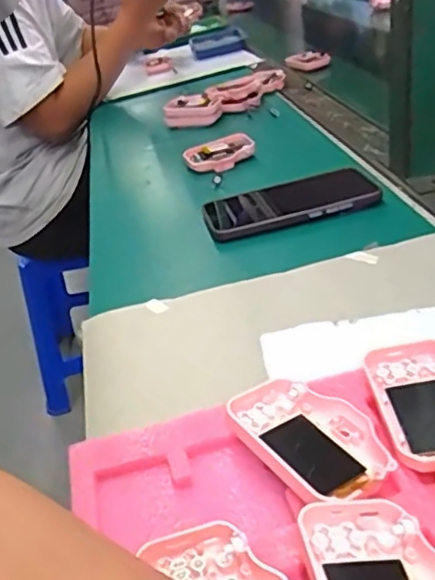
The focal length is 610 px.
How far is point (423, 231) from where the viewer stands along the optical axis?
54.1 centimetres

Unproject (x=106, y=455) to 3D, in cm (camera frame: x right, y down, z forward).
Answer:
(-6.6, 9.7, 35.4)

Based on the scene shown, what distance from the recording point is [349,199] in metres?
0.580

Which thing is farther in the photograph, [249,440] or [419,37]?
[419,37]

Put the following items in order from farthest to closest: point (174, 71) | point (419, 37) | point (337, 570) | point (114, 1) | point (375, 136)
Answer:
point (114, 1) → point (174, 71) → point (375, 136) → point (419, 37) → point (337, 570)

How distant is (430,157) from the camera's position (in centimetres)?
64.2

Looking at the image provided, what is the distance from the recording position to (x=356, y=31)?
1.641 metres

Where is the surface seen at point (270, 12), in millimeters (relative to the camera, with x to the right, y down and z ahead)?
(178, -960, 2088)

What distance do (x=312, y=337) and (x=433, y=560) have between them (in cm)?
19.4

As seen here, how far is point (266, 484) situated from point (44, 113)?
941 mm

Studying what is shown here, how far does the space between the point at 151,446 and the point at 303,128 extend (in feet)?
1.874

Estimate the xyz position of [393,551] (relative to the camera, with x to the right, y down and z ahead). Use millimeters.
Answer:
(75, 114, 282)

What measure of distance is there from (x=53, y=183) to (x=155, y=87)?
278mm

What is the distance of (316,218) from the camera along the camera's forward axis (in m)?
0.582

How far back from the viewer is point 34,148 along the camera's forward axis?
1116mm

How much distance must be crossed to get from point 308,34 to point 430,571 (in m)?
1.917

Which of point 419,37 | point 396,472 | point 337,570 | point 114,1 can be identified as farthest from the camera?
point 114,1

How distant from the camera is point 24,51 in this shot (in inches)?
39.29

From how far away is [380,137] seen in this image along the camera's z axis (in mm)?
738

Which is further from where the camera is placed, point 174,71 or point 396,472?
point 174,71

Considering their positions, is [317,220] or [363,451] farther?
[317,220]

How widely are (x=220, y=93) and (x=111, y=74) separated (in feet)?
1.844

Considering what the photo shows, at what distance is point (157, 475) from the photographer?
34.7 cm
